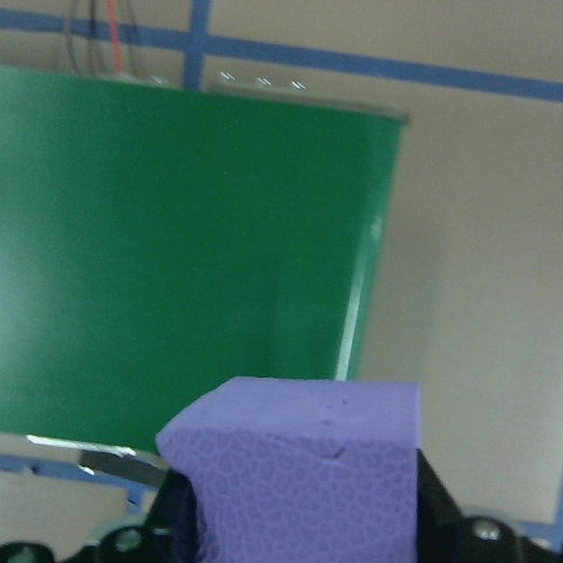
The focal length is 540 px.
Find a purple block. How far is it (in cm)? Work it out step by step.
Location: (299, 468)
Endpoints: (175, 470), (426, 470)
Size in pixels = 426 - 175 = 251 px
True size ≈ 6.4 cm
Depth = focal length × true size / size in pixels = 540 × 6.4 / 251 = 13.8 cm
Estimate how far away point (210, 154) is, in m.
0.216
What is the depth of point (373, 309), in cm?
29.0
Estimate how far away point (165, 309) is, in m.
0.221
